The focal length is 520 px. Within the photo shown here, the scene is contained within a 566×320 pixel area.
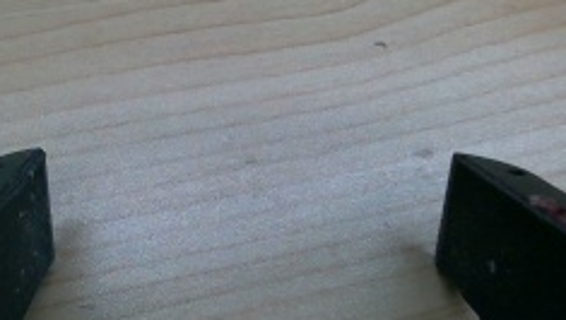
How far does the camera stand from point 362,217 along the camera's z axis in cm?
11.1

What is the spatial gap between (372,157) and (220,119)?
0.034 metres

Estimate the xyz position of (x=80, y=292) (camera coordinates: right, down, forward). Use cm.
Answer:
(-3.8, 2.5, 9.5)

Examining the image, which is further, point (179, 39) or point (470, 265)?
point (179, 39)

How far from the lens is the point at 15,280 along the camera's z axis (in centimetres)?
7.1

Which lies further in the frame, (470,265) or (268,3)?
(268,3)

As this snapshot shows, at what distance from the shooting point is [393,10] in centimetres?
14.0

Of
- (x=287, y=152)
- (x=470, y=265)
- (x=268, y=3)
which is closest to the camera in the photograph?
(x=470, y=265)

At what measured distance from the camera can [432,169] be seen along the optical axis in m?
0.119

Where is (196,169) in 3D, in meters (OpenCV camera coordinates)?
(-0.019, 0.002, 0.110)

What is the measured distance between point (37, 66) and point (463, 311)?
105 mm

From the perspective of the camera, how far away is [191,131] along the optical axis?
0.115 metres

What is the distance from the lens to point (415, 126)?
0.124 m

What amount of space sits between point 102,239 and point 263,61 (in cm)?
5.7

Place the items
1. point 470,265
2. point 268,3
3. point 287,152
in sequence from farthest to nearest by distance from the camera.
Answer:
1. point 268,3
2. point 287,152
3. point 470,265

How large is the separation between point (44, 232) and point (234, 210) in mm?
39

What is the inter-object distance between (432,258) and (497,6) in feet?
0.244

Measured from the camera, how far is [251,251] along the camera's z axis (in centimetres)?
10.4

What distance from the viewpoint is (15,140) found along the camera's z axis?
10.7cm

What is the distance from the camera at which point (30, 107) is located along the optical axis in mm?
111

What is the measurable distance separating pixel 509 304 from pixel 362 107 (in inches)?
2.20

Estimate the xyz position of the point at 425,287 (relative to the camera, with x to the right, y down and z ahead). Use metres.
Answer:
(0.027, 0.024, 0.106)

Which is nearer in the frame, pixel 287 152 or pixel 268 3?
pixel 287 152
